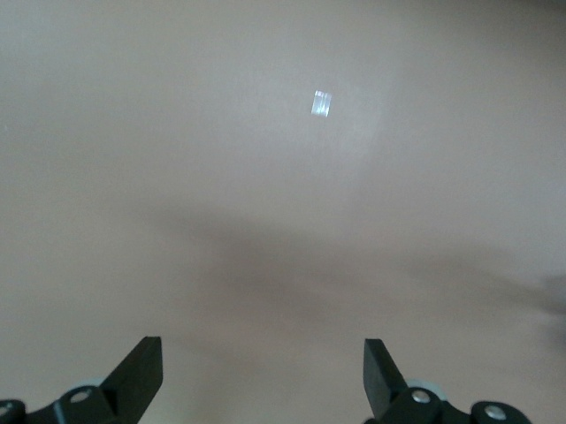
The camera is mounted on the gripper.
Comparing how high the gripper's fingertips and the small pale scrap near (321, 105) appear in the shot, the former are lower.
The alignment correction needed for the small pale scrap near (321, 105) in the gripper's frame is 6 cm to the right and 19 cm up.
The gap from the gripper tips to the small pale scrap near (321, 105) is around 41 cm.
